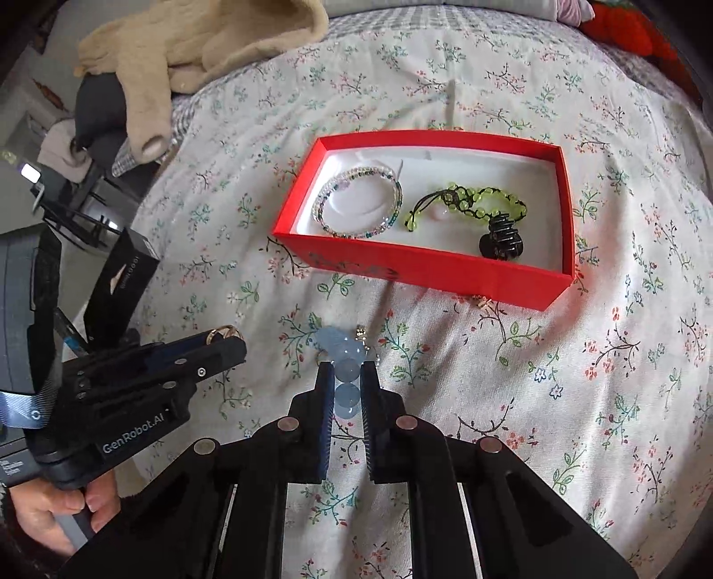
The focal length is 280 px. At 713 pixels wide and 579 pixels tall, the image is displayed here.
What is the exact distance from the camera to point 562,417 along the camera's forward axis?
12.0 centimetres

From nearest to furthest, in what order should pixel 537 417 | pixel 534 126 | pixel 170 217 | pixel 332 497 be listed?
pixel 537 417
pixel 332 497
pixel 534 126
pixel 170 217

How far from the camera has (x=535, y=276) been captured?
110 mm

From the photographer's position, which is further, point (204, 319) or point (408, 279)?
point (204, 319)

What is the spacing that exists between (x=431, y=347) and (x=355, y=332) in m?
0.055

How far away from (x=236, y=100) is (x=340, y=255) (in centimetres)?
49.7

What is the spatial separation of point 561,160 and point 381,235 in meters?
0.129

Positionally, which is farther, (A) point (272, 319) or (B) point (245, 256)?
(B) point (245, 256)

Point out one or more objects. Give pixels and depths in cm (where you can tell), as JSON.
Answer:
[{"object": "small gold earring", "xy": [484, 301], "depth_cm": 15.9}, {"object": "beaded bracelet", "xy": [358, 207]}, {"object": "pale blue bead bracelet", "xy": [346, 378]}, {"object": "green bracelet", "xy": [469, 204]}, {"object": "beige plush", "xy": [197, 48]}, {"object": "red box", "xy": [401, 262], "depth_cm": 15.5}]

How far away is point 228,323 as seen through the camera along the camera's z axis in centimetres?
23.4

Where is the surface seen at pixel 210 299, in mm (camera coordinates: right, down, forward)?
(-136, -1, 247)

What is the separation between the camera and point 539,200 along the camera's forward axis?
12.6cm

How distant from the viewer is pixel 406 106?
0.842ft

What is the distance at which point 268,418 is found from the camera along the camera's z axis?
188 mm

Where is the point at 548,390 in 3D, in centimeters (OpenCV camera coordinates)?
(12.4, 5.5, 13.1)

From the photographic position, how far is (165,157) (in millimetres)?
612

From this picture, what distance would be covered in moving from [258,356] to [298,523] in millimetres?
140

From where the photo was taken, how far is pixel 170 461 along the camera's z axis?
0.202 m
